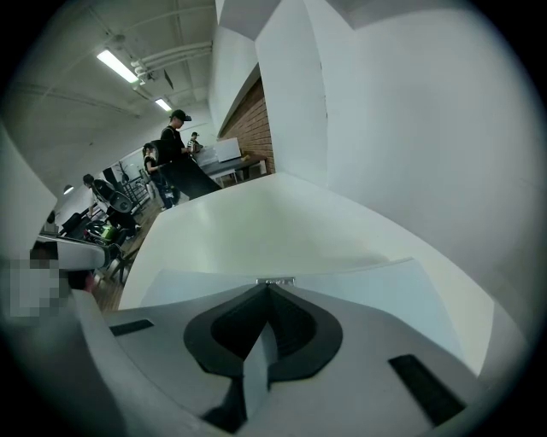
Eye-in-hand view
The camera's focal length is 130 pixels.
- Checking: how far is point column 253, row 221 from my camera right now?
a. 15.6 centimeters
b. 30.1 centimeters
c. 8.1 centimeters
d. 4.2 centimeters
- b. 30.1 centimeters
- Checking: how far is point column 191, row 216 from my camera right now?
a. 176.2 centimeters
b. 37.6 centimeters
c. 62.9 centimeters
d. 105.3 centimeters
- b. 37.6 centimeters
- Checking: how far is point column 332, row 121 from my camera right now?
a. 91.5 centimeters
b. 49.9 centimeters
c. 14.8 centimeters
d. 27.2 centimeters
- d. 27.2 centimeters
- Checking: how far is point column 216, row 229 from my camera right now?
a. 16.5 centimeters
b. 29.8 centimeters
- b. 29.8 centimeters
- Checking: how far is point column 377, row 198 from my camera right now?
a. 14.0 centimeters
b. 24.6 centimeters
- b. 24.6 centimeters
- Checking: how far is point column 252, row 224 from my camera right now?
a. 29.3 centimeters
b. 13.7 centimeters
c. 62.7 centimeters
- a. 29.3 centimeters
